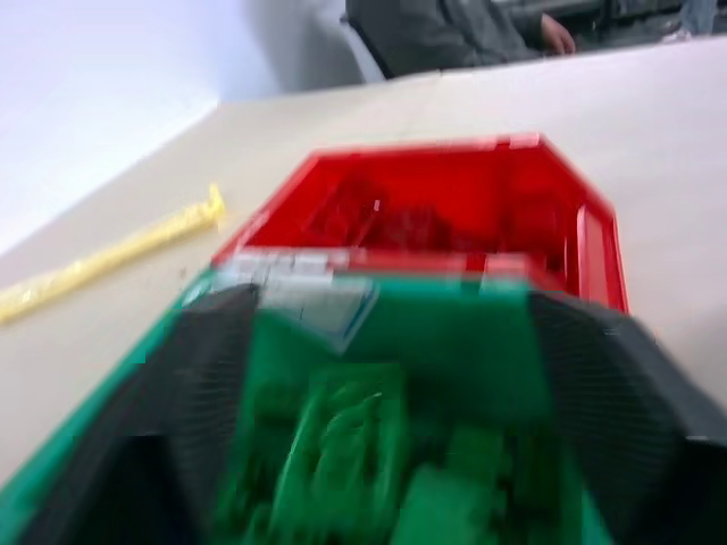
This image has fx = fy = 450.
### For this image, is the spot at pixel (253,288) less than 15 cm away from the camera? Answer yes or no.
Yes.

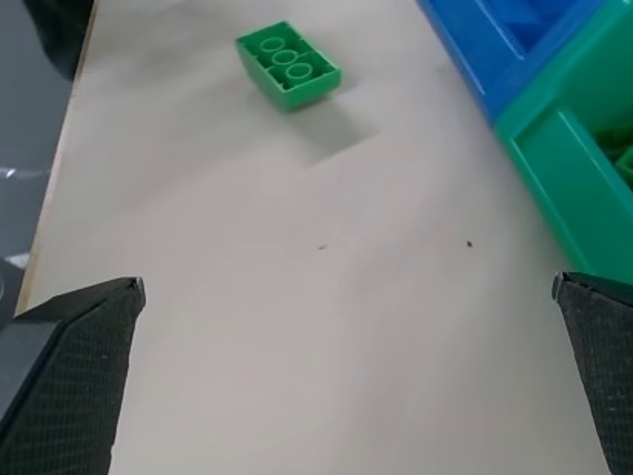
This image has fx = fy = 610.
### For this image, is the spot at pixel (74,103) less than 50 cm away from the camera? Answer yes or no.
Yes.

